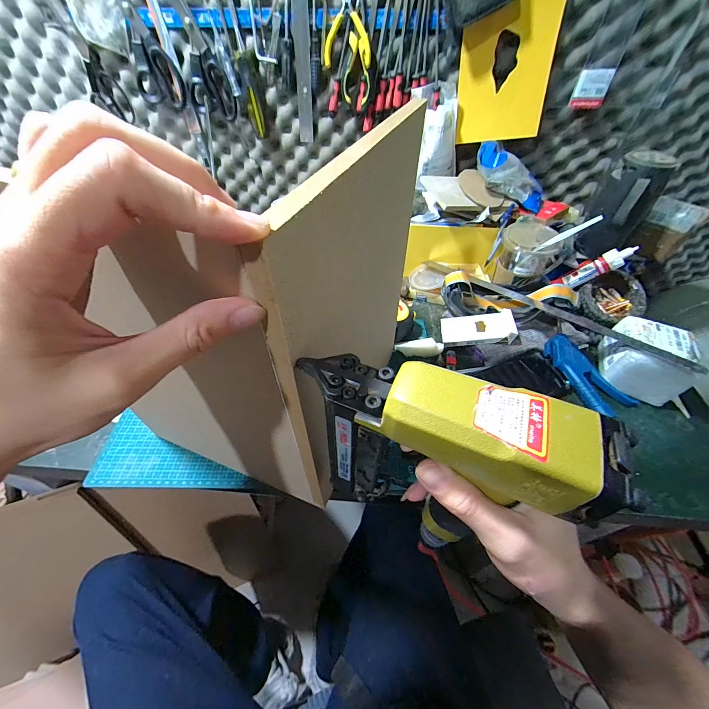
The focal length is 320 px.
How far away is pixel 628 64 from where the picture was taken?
1.663 feet

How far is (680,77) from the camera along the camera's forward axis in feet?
1.654

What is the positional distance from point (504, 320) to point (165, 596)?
66.9cm

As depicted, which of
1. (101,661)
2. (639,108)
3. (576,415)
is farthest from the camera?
(639,108)

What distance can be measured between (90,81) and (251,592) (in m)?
1.251

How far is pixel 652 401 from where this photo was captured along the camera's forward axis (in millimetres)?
466

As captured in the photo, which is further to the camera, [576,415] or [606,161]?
[606,161]

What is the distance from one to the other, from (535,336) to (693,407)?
227 millimetres

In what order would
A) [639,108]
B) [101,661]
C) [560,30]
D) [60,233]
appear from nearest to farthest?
[60,233] → [101,661] → [560,30] → [639,108]

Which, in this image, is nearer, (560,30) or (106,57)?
(560,30)

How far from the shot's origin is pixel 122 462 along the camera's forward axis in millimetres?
402

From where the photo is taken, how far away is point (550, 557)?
0.541 ft

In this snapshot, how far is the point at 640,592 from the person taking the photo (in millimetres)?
958

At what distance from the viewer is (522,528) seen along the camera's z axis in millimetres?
164

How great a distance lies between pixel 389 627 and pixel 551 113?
897 mm

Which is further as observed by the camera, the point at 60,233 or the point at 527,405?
the point at 527,405

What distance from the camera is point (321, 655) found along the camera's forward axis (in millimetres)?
741

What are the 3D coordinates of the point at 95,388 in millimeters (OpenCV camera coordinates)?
(-91, 12, 111)

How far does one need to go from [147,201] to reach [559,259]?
0.613m

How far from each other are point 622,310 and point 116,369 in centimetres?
71.5

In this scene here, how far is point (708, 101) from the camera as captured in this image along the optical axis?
1.724ft

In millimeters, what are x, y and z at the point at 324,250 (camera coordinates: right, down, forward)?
(-39, -135, 414)

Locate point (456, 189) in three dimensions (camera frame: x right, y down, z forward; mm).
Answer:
(179, -290, 556)
